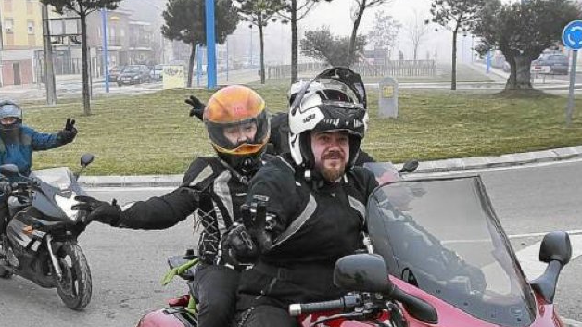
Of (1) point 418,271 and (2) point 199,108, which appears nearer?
(1) point 418,271

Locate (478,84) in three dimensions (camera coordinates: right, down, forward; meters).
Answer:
(9.94, -4.21, 40.37)

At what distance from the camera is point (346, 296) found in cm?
247

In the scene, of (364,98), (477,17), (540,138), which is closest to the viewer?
(364,98)

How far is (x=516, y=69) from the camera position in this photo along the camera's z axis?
30733mm

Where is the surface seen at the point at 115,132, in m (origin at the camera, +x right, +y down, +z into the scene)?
(-4.96, -0.90, 19.92)

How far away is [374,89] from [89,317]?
32.7 m

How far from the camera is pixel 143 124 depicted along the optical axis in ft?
71.1

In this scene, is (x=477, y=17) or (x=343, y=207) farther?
(x=477, y=17)

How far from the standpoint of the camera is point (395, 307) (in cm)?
238

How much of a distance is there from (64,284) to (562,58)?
5461 cm

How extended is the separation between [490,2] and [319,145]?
32622 millimetres

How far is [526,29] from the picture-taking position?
29675mm

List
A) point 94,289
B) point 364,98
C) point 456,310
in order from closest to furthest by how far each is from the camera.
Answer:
point 456,310 < point 364,98 < point 94,289

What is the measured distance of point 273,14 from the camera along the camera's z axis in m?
37.7

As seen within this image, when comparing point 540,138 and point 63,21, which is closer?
point 540,138

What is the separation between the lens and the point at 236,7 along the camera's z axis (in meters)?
43.6

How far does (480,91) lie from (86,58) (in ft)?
59.6

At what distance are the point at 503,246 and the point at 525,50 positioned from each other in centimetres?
2928

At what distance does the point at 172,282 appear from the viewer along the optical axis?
6694 millimetres

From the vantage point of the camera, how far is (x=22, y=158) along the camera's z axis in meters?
6.59

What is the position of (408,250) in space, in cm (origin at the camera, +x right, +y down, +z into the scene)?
(40, 30, 254)

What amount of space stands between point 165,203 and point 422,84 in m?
38.9
